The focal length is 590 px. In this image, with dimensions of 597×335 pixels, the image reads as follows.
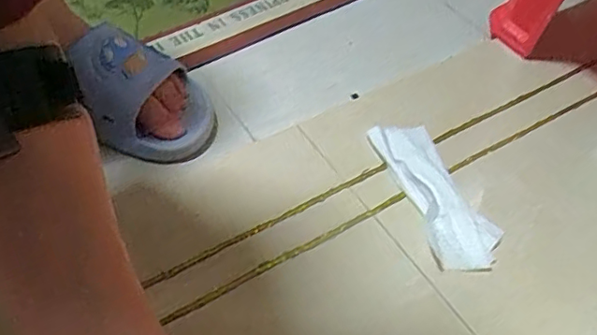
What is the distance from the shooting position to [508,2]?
26.36 inches

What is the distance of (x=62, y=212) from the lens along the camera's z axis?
29.6 cm

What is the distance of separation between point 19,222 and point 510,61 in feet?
1.658

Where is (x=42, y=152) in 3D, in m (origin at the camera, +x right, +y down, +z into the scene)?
(-0.130, -0.008, 0.298)

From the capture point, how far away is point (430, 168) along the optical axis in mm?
494

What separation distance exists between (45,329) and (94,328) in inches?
1.07

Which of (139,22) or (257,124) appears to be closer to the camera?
(257,124)

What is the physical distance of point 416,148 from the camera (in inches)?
20.17

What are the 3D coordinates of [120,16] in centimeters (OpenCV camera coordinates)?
(-19.6, -16.6, 64.4)

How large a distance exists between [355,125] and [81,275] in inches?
12.62

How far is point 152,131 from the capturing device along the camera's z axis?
1.659 feet

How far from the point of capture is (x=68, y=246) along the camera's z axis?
295 mm

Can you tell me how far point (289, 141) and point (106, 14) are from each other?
278mm

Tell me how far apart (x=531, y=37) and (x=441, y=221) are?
0.262 metres

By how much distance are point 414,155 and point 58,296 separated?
0.312 metres

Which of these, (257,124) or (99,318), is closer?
(99,318)

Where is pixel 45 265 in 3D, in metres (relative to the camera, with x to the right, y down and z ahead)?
(-0.128, 0.049, 0.296)

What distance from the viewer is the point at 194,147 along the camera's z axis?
513mm

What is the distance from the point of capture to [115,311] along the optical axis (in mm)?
290

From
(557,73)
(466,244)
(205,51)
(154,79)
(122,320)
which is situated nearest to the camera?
(122,320)

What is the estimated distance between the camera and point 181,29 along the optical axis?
63.6cm

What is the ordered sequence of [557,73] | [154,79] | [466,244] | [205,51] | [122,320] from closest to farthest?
[122,320]
[466,244]
[154,79]
[205,51]
[557,73]

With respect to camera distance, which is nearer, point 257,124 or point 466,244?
point 466,244
